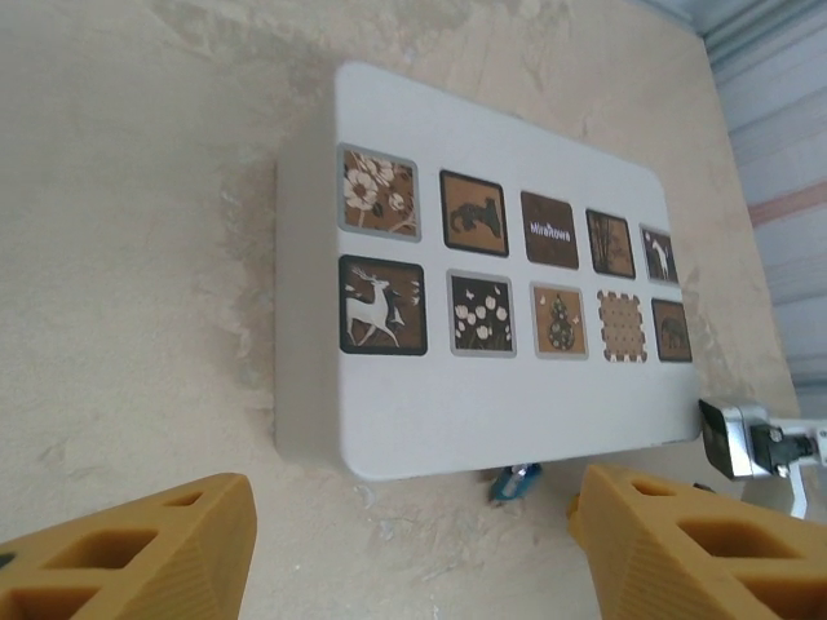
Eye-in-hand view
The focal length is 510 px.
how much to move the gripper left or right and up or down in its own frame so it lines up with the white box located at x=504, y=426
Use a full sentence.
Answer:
The sideways and vertical offset from the gripper's axis to the white box located at x=504, y=426 is 4.1 cm right and 7.3 cm down.
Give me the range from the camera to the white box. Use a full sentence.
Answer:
The distance between the lens and the white box is 22.2 cm.
